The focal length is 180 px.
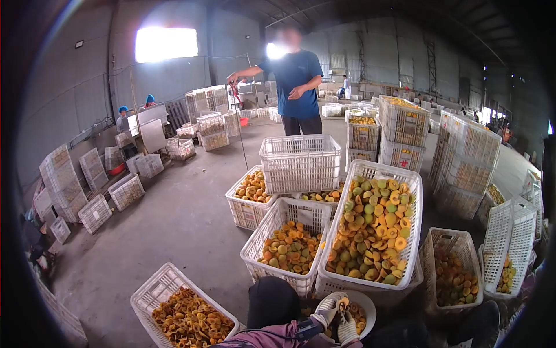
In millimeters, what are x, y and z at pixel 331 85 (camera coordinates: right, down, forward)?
(2825, -5752, 9686)

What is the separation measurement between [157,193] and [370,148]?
261.5 cm

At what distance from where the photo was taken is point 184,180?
211.8cm

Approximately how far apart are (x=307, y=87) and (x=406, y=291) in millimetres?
1438

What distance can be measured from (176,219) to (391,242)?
1.732m

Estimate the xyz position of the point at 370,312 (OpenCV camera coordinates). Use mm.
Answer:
(356, 564, 525)

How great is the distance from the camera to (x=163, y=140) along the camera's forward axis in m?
2.841

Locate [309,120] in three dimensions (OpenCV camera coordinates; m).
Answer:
(0.204, -0.504, 1.490)

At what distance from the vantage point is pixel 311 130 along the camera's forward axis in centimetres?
152.3

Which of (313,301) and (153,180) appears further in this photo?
(153,180)

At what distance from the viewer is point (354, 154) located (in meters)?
1.806

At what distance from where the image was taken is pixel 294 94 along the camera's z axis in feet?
3.881

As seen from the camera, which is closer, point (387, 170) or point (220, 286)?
point (387, 170)

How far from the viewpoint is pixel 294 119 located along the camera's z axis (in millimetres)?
1511

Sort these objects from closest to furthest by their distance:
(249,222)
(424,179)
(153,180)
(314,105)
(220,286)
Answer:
(220,286) → (249,222) → (314,105) → (424,179) → (153,180)

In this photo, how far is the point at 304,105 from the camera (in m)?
1.416

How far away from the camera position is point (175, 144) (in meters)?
2.999

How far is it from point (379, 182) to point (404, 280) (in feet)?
1.458

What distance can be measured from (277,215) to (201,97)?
13.284ft

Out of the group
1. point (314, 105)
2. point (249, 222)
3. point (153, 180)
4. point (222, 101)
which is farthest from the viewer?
point (222, 101)

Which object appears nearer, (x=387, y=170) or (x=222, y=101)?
(x=387, y=170)

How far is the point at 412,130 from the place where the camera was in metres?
1.009

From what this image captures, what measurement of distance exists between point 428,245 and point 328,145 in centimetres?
99.3
